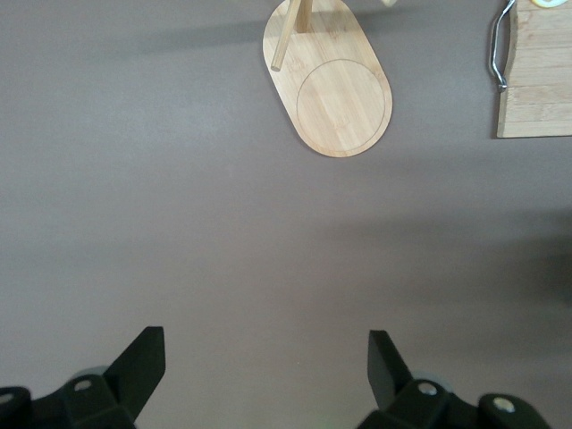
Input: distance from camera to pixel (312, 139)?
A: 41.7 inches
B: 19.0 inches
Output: B
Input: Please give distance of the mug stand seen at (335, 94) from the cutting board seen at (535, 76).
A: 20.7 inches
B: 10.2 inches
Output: B
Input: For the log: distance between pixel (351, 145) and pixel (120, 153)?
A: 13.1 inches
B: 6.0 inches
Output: A
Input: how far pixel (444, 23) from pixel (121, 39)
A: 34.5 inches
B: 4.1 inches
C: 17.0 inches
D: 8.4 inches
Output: C
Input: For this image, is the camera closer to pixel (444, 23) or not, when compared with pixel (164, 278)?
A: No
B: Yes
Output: B
